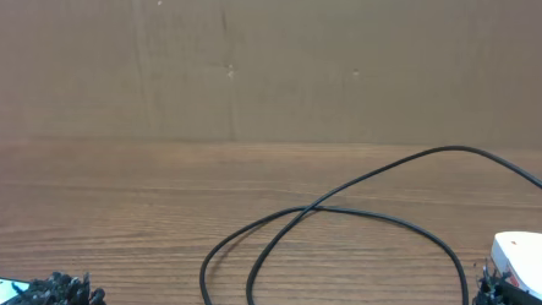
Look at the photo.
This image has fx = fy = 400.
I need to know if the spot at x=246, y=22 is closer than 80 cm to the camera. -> Yes.
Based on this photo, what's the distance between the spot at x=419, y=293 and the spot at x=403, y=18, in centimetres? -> ~37.3 cm.
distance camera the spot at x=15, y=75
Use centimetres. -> ~69.4 cm.
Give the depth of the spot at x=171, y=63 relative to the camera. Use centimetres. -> ~63.3 cm.
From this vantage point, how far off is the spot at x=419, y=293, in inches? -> ~13.4 in.
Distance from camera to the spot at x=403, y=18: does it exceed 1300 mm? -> No.
